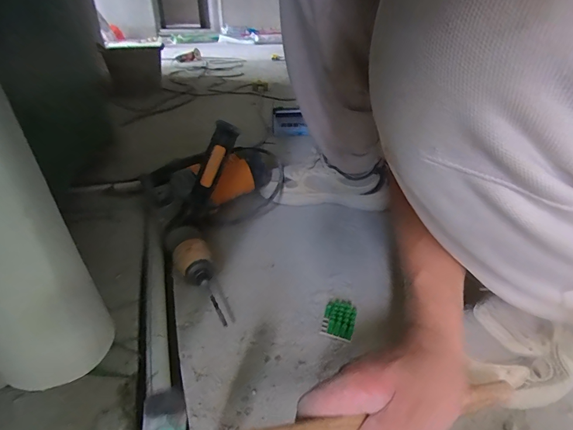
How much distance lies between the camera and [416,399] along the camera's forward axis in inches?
9.04

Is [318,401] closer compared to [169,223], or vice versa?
[318,401]

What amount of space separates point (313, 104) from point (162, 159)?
94.8 centimetres

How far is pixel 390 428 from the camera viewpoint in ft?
0.757

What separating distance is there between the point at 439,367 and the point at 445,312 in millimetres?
50

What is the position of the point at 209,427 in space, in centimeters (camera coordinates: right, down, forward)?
(-7.7, 21.2, 33.7)

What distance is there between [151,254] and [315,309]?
28.7 centimetres

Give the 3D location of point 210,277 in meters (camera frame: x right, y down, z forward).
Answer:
(-0.111, 0.093, 0.499)

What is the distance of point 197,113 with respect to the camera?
157.0cm

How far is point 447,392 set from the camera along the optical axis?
9.21 inches

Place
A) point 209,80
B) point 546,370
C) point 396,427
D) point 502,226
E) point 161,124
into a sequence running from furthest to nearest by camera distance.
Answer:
point 209,80
point 161,124
point 546,370
point 396,427
point 502,226

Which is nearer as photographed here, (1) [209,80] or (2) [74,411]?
(2) [74,411]

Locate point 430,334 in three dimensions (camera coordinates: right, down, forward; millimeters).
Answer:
(113, 94, 266)

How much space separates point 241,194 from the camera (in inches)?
27.43

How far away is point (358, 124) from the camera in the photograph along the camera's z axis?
0.573 metres

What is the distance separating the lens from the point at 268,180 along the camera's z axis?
711 millimetres

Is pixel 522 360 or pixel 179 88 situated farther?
pixel 179 88

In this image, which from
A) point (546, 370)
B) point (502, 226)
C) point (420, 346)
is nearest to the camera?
point (502, 226)

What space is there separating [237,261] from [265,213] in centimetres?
15.6

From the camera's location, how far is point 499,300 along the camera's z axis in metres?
0.384

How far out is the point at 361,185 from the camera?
671mm

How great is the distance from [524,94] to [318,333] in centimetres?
37.7

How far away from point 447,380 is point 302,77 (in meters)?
0.427
